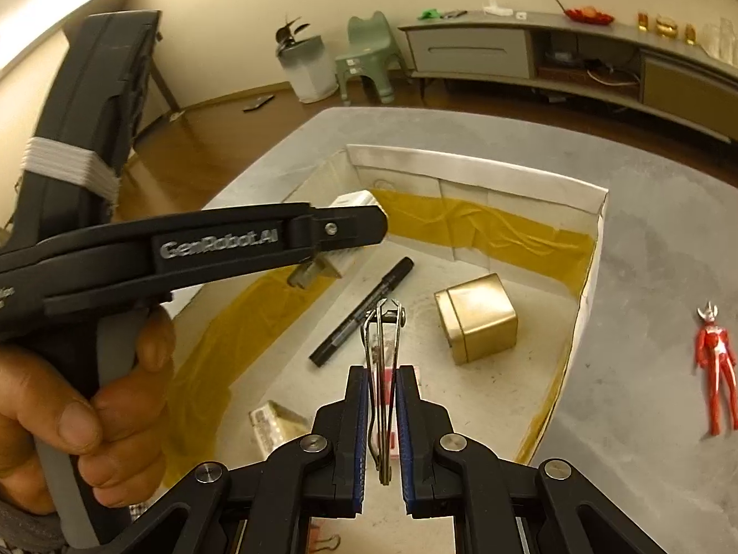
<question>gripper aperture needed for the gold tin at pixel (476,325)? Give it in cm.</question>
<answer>Somewhere near 5.2 cm.</answer>
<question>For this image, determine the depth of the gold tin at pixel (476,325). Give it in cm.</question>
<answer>Roughly 22.8 cm from the viewpoint.</answer>
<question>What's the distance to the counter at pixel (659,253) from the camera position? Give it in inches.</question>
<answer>The counter at pixel (659,253) sits about 10.1 in away.</answer>
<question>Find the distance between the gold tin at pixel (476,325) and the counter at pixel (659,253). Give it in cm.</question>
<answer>They're about 22.7 cm apart.</answer>
